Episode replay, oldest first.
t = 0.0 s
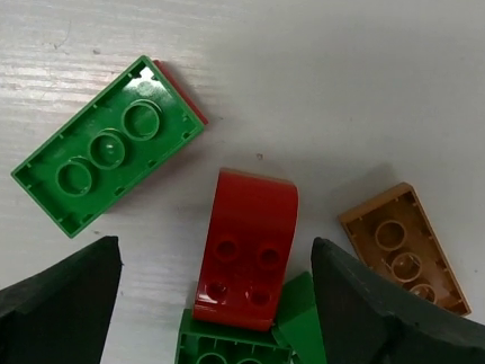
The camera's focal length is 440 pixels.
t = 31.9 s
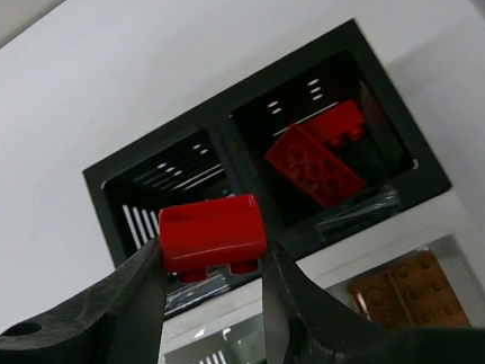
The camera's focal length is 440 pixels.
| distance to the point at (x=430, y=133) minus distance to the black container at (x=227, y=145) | 96 mm |
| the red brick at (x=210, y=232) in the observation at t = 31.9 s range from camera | 140 mm |
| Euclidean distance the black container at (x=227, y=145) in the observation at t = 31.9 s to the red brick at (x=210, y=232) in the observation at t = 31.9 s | 123 mm |
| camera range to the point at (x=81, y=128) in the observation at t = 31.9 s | 445 mm |
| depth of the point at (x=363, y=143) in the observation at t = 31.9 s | 340 mm |
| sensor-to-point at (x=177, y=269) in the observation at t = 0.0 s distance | 194 mm |
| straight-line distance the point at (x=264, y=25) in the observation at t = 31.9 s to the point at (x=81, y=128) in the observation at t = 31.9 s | 208 mm |
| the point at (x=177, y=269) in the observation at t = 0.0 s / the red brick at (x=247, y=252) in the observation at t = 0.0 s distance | 44 mm |
